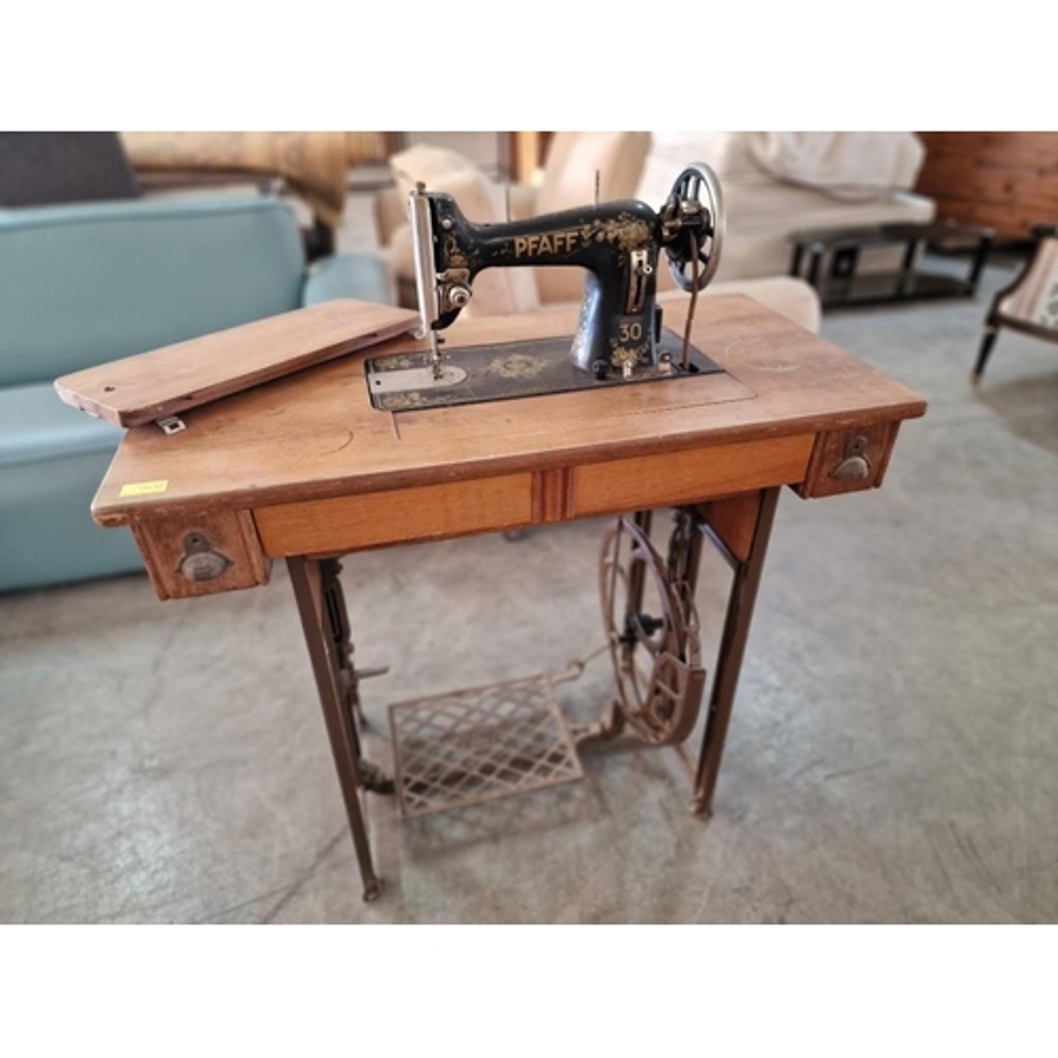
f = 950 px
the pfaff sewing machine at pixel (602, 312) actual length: 39 cm
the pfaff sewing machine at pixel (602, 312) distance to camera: 102 cm
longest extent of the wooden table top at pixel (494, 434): 81 cm
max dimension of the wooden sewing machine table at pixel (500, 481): 82 cm
